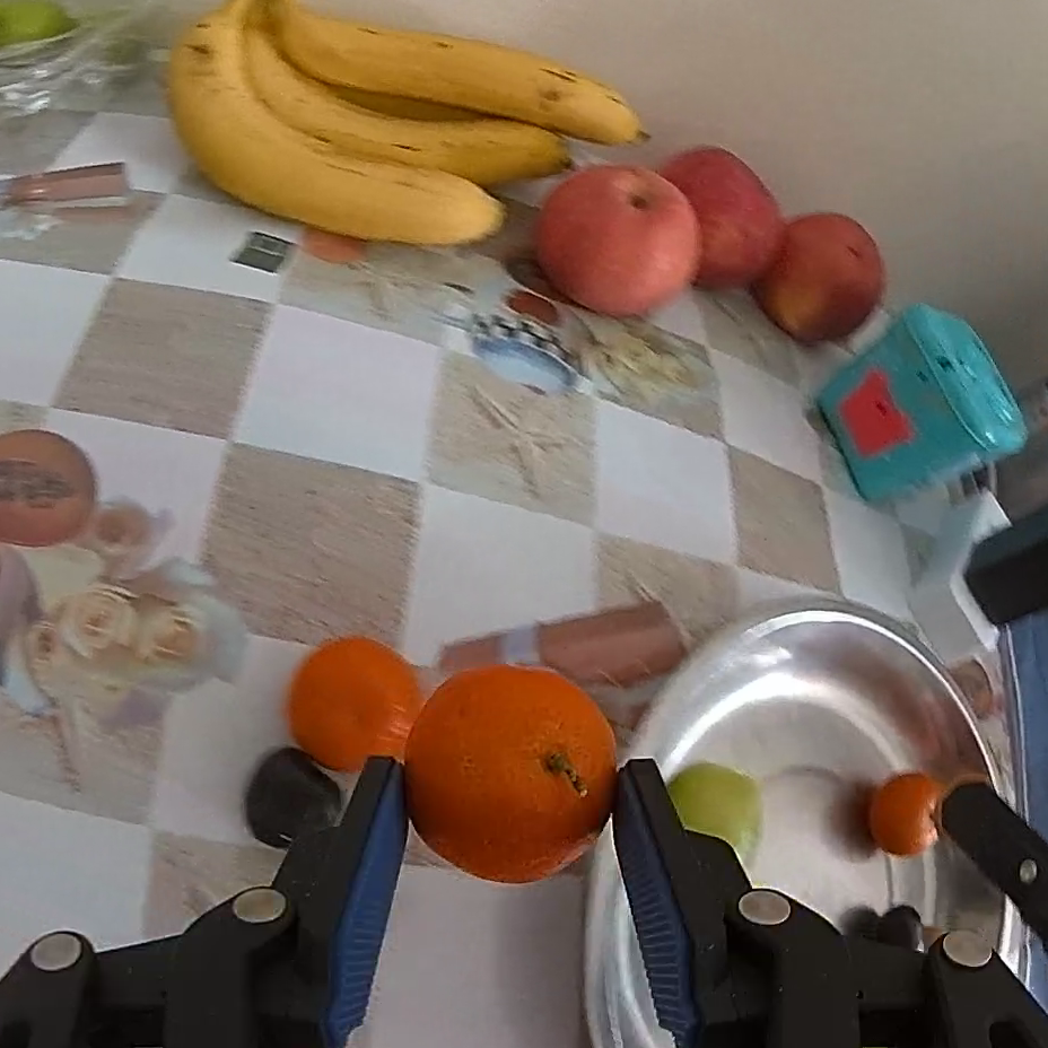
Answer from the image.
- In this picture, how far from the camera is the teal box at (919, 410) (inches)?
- Around 11.1 in.
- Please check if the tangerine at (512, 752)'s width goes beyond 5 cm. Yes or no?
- No.
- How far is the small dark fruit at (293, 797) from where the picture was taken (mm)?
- Around 167 mm.
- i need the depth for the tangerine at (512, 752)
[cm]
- Around 11.1 cm.
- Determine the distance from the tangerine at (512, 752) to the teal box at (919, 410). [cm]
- Around 28.4 cm.
